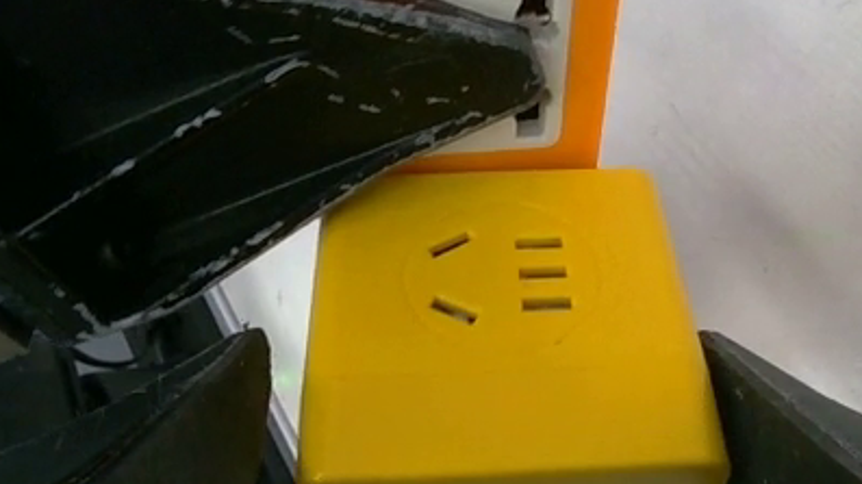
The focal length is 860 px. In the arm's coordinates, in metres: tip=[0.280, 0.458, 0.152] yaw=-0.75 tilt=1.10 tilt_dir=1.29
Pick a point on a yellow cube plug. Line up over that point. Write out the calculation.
Yellow cube plug: pixel (511, 389)
Where the gripper would land: (476, 350)
Error right in the picture ≈ 0.024 m
Error up in the picture ≈ -0.004 m
Picture right, in the arm's axes = (cos(yaw), sin(yaw)) = (cos(-0.75), sin(-0.75)) = (0.732, -0.682)
Picture up, in the arm's axes = (-sin(yaw), cos(yaw)) = (0.682, 0.732)
Move = error right × picture right + error up × picture up = 0.024 × (0.732, -0.682) + (-0.004) × (0.682, 0.732) = (0.015, -0.019) m
Goal = tip + move = (0.280, 0.458) + (0.015, -0.019) = (0.295, 0.439) m
Distance to move = √(0.015² + (-0.019)²) = 0.024 m
Already lined up (within 0.02 m)? 0.024 ≥ 0.02, so no
